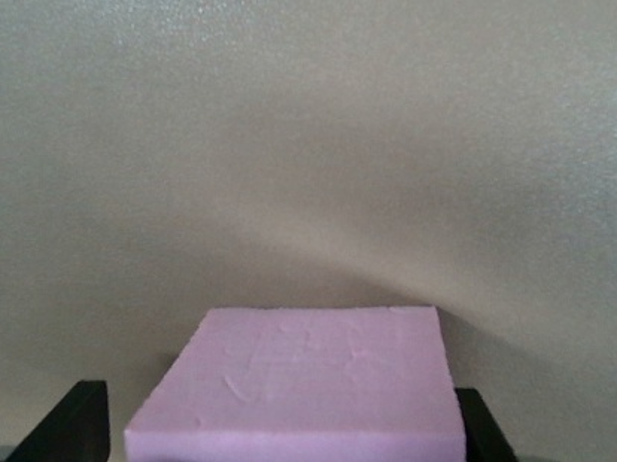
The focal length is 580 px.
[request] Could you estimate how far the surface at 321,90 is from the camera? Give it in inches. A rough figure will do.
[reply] About 6 inches
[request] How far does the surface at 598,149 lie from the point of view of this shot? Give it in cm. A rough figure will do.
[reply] About 14 centimetres
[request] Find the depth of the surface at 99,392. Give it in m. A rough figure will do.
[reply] About 0.15 metres
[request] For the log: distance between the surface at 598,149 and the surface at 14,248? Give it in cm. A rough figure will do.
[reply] About 16 centimetres
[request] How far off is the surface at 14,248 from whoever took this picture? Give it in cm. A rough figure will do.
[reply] About 17 centimetres
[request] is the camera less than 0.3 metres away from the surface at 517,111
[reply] Yes
